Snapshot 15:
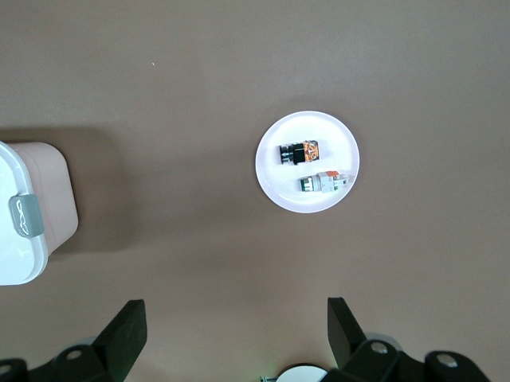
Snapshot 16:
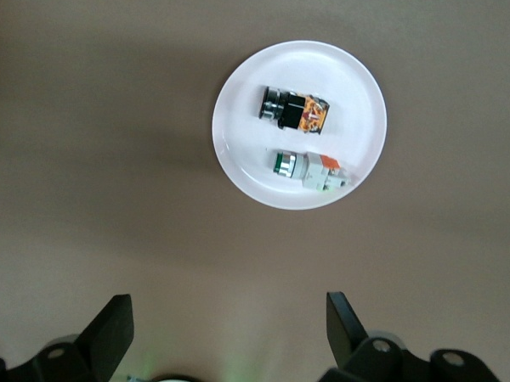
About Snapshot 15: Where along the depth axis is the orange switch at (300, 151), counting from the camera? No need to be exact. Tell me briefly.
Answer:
53 cm.
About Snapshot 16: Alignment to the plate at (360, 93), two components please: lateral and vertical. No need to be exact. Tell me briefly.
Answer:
The offset is 13 cm to the right and 13 cm up.
